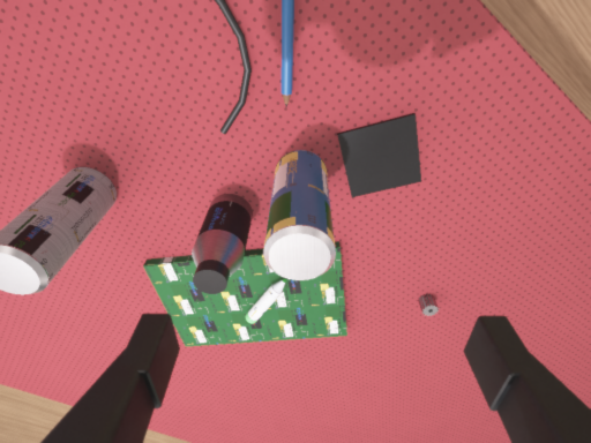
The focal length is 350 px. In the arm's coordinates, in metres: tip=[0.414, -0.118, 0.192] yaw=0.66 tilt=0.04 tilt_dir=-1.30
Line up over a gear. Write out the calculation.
Gear: at (428, 305)
Spot straight below the gripper: (311, 109)
Gap right in the image: about 0.159 m
Gap up in the image: about -0.245 m
Image right, in the arm's axes = (cos(yaw), sin(yaw)) = (cos(0.66), sin(0.66)) = (0.790, 0.613)
Image up, in the arm's axes = (-sin(yaw), cos(yaw)) = (-0.613, 0.790)
Move = gap right * image right + gap up * image up = 0.159 * (0.790, 0.613) + (-0.245) * (-0.613, 0.790) = (0.276, -0.096) m
New position = tip + move = (0.414, -0.118) + (0.276, -0.096) = (0.690, -0.214) m
Length of the move = sqrt(0.276^2 + (-0.096)^2) = 0.292 m
Lined up already (within 0.02 m)? 0.292 >= 0.02, so no
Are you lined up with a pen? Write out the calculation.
Pen: at (287, 47)
Spot straight below the gripper: (311, 109)
Gap right in the image: about -0.021 m
Gap up in the image: about 0.053 m
Image right, in the arm's axes = (cos(yaw), sin(yaw)) = (cos(0.66), sin(0.66)) = (0.790, 0.613)
Image up, in the arm's axes = (-sin(yaw), cos(yaw)) = (-0.613, 0.790)
Move = gap right * image right + gap up * image up = -0.021 * (0.790, 0.613) + 0.053 * (-0.613, 0.790) = (-0.049, 0.029) m
New position = tip + move = (0.414, -0.118) + (-0.049, 0.029) = (0.365, -0.089) m
Length of the move = sqrt((-0.049)^2 + 0.029^2) = 0.057 m
Lined up (within 0.02 m)? 0.057 >= 0.02, so no
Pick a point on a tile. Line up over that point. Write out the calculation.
Tile: at (381, 155)
Spot straight below the gripper: (311, 109)
Gap right in the image: about 0.070 m
Gap up in the image: about -0.043 m
Image right, in the arm's axes = (cos(yaw), sin(yaw)) = (cos(0.66), sin(0.66)) = (0.790, 0.613)
Image up, in the arm's axes = (-sin(yaw), cos(yaw)) = (-0.613, 0.790)
Move = gap right * image right + gap up * image up = 0.070 * (0.790, 0.613) + (-0.043) * (-0.613, 0.790) = (0.082, 0.009) m
New position = tip + move = (0.414, -0.118) + (0.082, 0.009) = (0.496, -0.109) m
Length of the move = sqrt(0.082^2 + 0.009^2) = 0.082 m
Lined up already (within 0.02 m)? 0.082 >= 0.02, so no
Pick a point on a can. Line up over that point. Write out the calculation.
Can: at (300, 218)
Spot straight below the gripper: (311, 109)
Gap right in the image: about -0.009 m
Gap up in the image: about -0.039 m
Image right, in the arm's axes = (cos(yaw), sin(yaw)) = (cos(0.66), sin(0.66)) = (0.790, 0.613)
Image up, in the arm's axes = (-sin(yaw), cos(yaw)) = (-0.613, 0.790)
Move = gap right * image right + gap up * image up = -0.009 * (0.790, 0.613) + (-0.039) * (-0.613, 0.790) = (0.017, -0.036) m
New position = tip + move = (0.414, -0.118) + (0.017, -0.036) = (0.431, -0.154) m
Length of the move = sqrt(0.017^2 + (-0.036)^2) = 0.040 m
Lined up already (within 0.02 m)? 0.040 >= 0.02, so no
